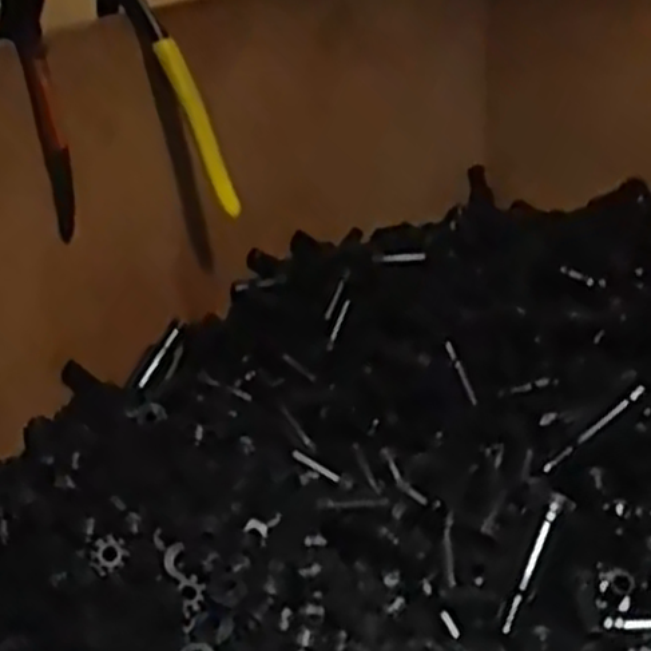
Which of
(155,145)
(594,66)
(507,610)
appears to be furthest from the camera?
(594,66)

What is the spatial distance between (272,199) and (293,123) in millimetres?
55

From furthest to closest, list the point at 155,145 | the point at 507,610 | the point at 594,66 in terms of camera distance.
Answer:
the point at 594,66
the point at 155,145
the point at 507,610

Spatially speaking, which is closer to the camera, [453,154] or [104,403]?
[104,403]

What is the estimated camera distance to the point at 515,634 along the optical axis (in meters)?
0.471

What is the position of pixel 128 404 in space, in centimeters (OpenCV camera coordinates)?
(-12.1, 4.8, 61.0)

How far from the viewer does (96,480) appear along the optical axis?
21.57 inches

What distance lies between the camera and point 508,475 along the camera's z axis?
0.531 m

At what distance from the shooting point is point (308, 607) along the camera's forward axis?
1.560ft

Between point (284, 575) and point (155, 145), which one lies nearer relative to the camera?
point (284, 575)

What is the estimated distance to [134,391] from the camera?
2.040 feet

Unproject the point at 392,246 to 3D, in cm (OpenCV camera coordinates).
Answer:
(4.8, -5.6, 72.3)

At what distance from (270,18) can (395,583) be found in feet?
1.243

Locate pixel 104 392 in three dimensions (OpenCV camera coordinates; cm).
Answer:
(-13.6, 4.1, 61.4)

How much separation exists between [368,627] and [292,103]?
1.238ft

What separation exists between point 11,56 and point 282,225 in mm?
235

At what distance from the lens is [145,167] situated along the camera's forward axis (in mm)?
663

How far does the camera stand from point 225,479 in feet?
1.772

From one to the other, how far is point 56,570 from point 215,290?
0.827ft

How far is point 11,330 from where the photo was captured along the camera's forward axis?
2.048 feet

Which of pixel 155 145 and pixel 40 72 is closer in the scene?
pixel 40 72

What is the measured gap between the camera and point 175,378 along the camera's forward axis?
0.642 metres

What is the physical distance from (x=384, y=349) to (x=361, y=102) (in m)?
0.211
